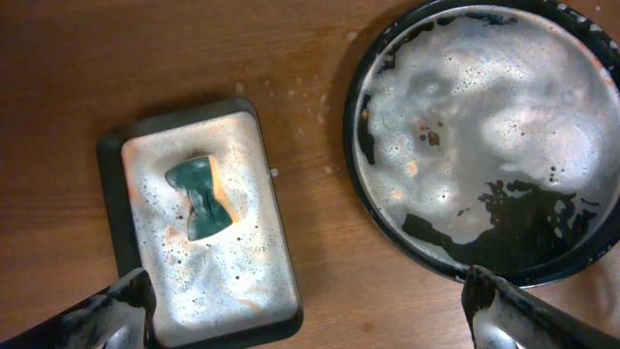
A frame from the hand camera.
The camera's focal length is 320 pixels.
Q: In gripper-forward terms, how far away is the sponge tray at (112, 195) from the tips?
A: around 24.6 centimetres
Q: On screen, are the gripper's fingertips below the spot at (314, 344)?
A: no
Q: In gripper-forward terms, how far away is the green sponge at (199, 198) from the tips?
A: around 23.0 centimetres
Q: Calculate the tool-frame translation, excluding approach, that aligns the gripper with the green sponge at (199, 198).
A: 12.3 centimetres left, 10.4 centimetres down
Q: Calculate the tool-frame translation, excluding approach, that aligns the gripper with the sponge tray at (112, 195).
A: 23.2 centimetres left, 11.0 centimetres down
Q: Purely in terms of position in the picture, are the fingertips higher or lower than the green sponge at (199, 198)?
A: lower
